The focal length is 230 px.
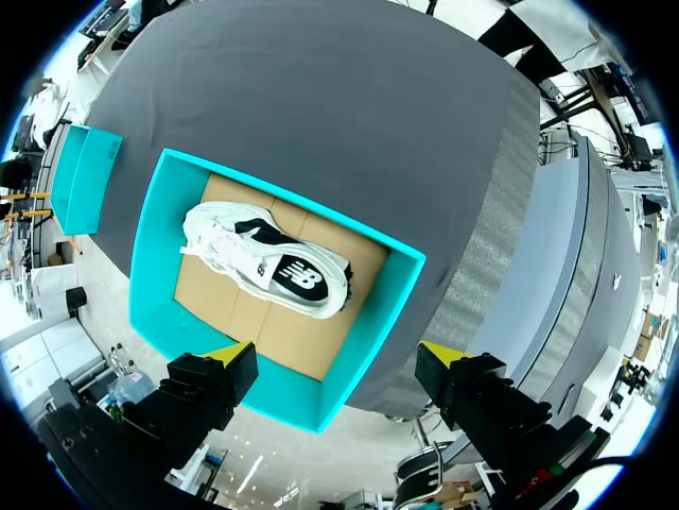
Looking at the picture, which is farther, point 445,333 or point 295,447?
point 295,447

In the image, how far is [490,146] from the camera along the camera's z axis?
13.16 inches

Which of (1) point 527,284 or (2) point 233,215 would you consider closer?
(2) point 233,215

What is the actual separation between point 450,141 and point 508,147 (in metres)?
0.163

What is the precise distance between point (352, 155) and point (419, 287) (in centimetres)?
25.3

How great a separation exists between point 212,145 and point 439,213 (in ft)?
1.451

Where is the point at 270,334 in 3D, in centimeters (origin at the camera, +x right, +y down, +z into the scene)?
(-12.4, 13.5, 38.3)

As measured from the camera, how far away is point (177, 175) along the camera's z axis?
26.6 cm

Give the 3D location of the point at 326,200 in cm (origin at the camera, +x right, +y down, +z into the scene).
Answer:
(-1.9, -9.7, 35.6)

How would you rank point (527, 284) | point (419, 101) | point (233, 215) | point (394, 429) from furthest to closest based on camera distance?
point (394, 429), point (527, 284), point (419, 101), point (233, 215)

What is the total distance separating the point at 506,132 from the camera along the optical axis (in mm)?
328

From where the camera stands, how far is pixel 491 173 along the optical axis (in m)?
0.342

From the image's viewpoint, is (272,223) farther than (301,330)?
No

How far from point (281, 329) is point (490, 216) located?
450 mm

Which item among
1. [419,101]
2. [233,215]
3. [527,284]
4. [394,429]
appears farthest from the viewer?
[394,429]

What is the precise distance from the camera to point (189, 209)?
1.106 ft

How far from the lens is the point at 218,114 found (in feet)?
1.097

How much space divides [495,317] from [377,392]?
302mm

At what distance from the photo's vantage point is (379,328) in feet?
0.825

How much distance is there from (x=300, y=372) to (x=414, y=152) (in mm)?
456

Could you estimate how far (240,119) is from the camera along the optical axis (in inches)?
13.27

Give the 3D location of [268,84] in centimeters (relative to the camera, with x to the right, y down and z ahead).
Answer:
(-13.6, -34.6, 32.6)

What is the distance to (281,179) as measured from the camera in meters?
0.352
